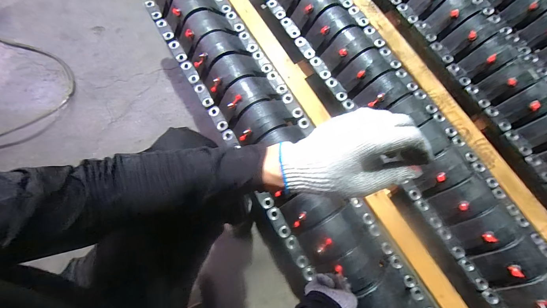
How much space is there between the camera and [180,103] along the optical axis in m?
0.936

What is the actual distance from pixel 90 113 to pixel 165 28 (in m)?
0.423

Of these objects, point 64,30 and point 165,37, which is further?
point 64,30

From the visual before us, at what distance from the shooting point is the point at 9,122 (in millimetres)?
926

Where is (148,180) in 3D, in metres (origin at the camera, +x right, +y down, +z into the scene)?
(-0.142, 0.030, 0.285)

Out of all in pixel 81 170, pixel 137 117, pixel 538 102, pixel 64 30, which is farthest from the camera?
pixel 64 30

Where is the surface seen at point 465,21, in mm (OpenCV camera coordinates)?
(550, -378, 715)

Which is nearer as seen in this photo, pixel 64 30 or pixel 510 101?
pixel 510 101

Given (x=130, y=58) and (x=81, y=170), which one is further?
(x=130, y=58)

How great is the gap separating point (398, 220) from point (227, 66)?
25.10 inches

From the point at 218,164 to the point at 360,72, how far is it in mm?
550

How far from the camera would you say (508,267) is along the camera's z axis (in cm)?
57.8

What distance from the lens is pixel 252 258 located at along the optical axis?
2.581ft

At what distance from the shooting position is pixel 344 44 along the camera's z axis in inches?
27.78

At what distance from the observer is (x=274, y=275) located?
0.764 m

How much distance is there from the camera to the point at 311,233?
2.008 feet

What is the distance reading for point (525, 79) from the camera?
2.190ft

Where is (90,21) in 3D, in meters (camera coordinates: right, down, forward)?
(-0.784, -0.569, 1.073)

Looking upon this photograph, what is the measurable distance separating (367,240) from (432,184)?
226mm

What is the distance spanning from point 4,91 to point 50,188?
3.575 ft

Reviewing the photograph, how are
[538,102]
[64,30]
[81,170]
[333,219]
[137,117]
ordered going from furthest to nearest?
[64,30]
[137,117]
[538,102]
[333,219]
[81,170]

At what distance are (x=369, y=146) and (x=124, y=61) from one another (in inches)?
42.79

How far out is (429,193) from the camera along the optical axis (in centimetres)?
65.8
